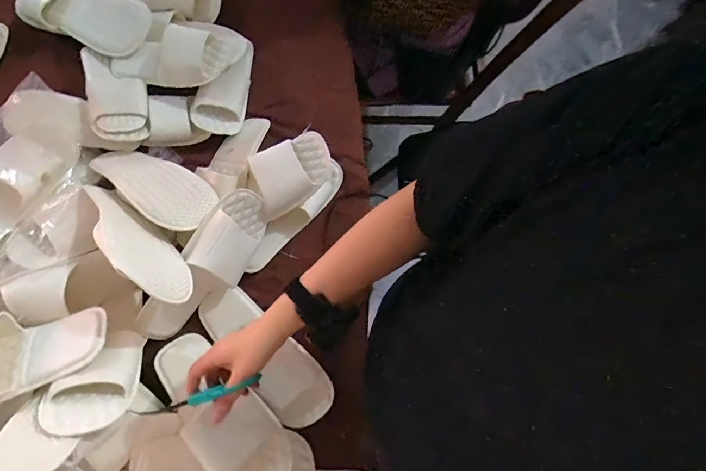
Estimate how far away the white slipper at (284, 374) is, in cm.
63.4
